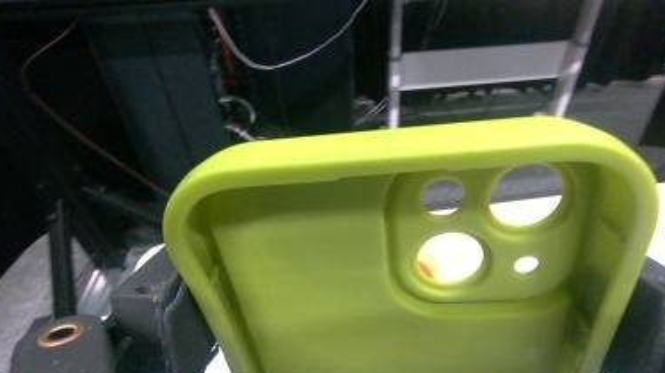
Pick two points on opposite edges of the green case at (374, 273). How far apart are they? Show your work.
Actual size ~ 7.8 cm
Edges: (184, 276), (639, 269)
Size in the image = sqrt((639 - 184)**2 + (276 - 269)**2) = 455 px
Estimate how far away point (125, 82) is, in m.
1.01
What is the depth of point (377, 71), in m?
1.74
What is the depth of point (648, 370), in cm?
6.9
